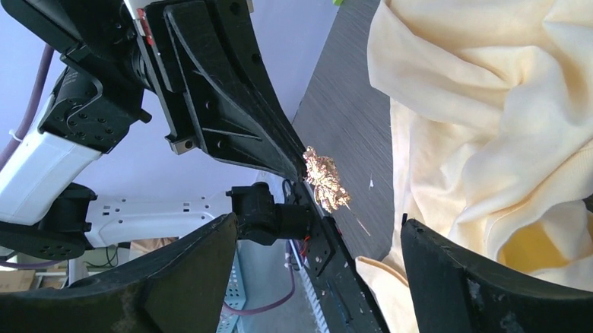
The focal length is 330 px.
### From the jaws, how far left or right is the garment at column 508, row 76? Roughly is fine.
About 151 millimetres to the right, I think.

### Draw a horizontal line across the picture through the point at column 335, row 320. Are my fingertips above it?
Yes.

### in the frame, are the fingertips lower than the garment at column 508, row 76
Yes.

